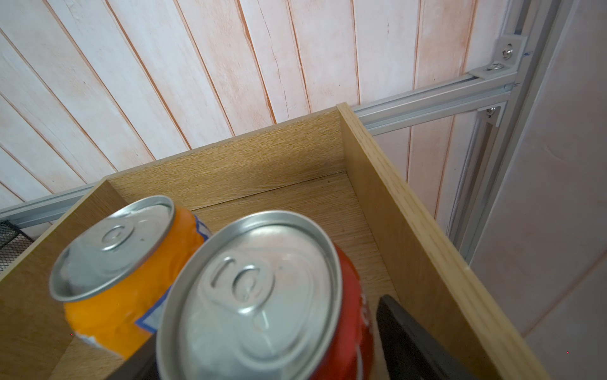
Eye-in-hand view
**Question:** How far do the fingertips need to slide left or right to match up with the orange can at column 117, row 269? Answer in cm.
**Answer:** left 6.6

